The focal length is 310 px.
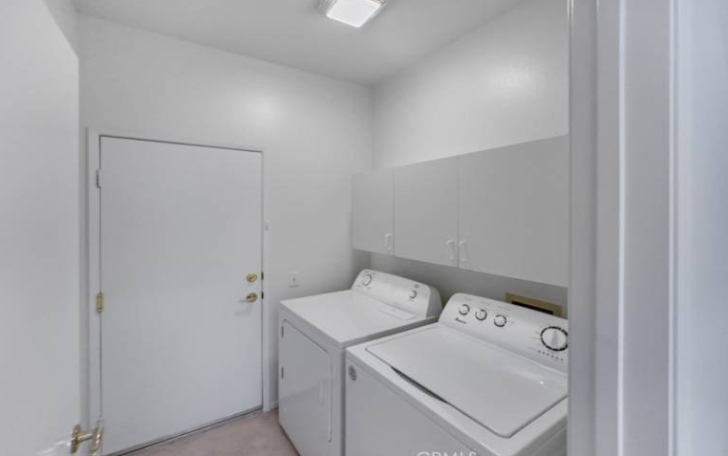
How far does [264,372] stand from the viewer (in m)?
2.41

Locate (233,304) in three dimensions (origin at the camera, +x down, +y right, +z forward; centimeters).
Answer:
(57, -98, 231)

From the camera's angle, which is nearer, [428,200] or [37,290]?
[37,290]

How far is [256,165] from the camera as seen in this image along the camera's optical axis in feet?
7.84

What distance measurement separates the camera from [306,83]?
8.53ft

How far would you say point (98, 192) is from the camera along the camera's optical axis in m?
1.89

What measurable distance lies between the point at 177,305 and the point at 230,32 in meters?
1.87

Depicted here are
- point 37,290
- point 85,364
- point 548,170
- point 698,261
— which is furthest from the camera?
point 85,364

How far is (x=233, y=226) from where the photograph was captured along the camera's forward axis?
7.59ft

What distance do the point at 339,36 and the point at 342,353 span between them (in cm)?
201

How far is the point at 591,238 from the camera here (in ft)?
1.26

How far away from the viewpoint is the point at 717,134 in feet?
1.63

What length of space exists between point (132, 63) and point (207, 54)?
18.5 inches

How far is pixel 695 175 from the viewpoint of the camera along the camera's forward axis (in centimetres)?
40

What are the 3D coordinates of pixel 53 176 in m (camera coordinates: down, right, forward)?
(-0.12, -0.70, 0.70)

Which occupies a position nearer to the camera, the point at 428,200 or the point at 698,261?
the point at 698,261

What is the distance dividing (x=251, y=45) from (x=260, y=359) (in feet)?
7.65

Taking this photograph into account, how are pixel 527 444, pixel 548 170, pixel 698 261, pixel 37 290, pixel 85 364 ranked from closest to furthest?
pixel 698 261, pixel 37 290, pixel 527 444, pixel 548 170, pixel 85 364

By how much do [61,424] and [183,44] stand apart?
7.56 ft

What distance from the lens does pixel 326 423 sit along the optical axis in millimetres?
1658

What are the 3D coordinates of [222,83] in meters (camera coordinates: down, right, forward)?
(-1.05, -1.04, 2.26)

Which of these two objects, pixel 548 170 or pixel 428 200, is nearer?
pixel 548 170

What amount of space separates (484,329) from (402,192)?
0.95m
